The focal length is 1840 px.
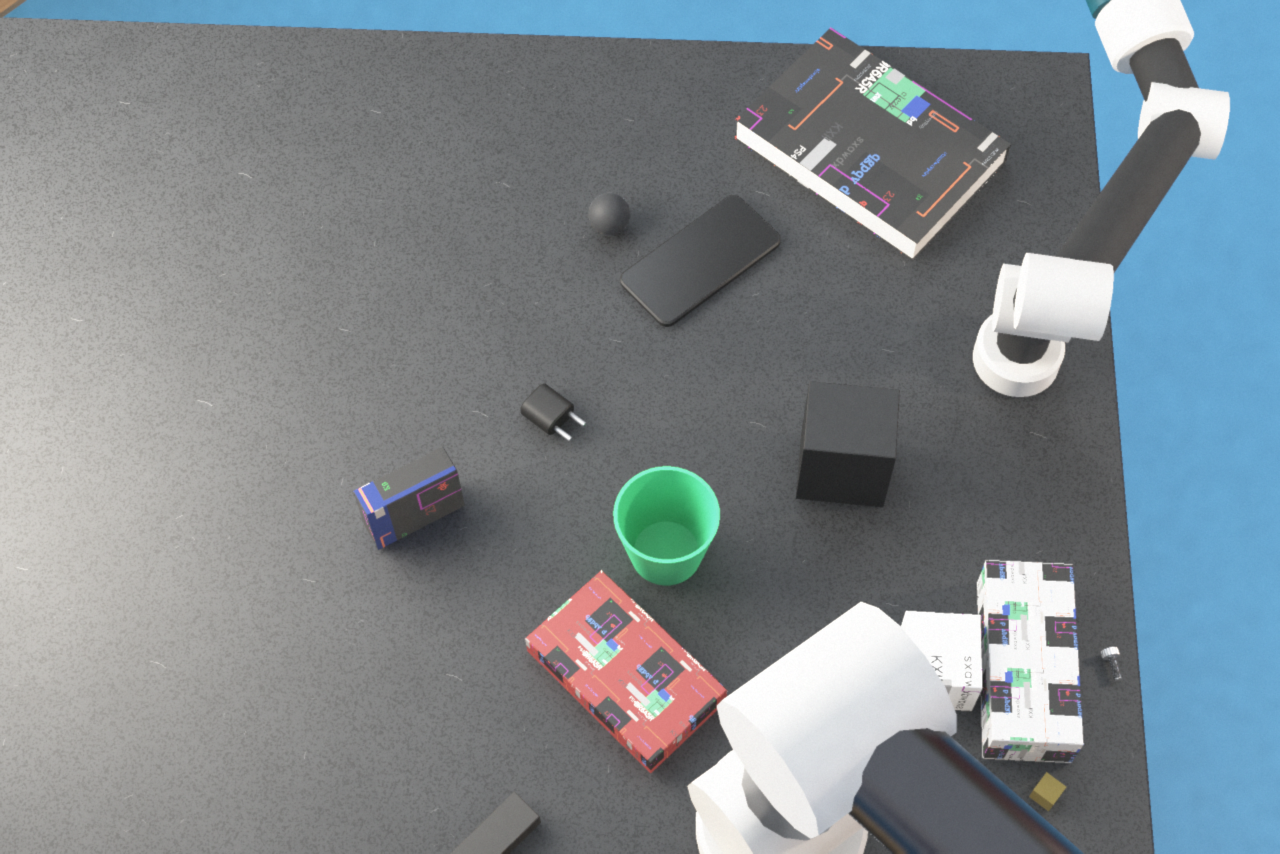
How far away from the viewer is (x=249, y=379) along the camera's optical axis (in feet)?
5.470

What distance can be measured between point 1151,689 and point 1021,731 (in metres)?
0.843

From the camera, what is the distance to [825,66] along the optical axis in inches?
70.43

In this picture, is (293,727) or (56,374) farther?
(56,374)

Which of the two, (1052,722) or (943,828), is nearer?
(943,828)

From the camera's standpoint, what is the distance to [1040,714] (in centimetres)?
146.4

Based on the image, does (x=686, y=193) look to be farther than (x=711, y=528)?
Yes

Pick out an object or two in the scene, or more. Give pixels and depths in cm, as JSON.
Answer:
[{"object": "book", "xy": [872, 142], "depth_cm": 174.7}, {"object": "bolt", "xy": [1111, 657], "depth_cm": 152.8}]

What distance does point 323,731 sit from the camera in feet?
4.966

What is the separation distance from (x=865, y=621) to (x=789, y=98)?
76.0 centimetres

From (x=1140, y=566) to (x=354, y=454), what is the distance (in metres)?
1.122

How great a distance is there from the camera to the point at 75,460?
64.20 inches

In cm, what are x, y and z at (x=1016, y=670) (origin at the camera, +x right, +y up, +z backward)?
(30.3, -19.6, -148.1)

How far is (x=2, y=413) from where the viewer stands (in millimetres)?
1653

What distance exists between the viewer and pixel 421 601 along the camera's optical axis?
156.6 centimetres

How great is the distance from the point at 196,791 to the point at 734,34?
1.576m

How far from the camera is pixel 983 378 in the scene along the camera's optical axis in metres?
1.653

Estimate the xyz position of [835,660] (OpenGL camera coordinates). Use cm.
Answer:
(12.1, -14.4, -113.4)
